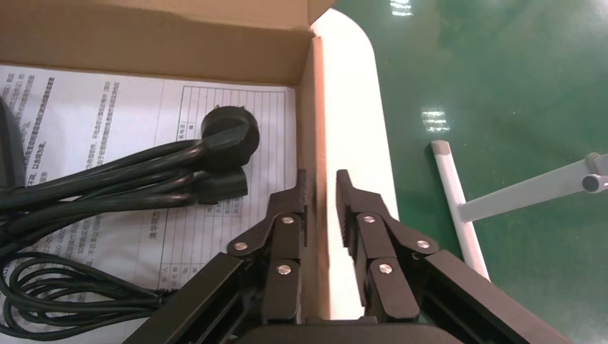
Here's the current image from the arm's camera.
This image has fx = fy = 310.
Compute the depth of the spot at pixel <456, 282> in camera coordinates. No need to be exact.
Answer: 3 inches
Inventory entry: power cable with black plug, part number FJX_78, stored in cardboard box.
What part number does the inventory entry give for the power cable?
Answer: The part number given for the power cable is FJX_78.
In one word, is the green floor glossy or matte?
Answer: Glossy
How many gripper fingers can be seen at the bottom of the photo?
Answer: Two gripper fingers can be seen.
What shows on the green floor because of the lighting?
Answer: Bright light reflections
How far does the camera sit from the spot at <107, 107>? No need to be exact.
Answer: 8 inches
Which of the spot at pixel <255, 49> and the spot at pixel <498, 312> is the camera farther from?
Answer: the spot at pixel <255, 49>
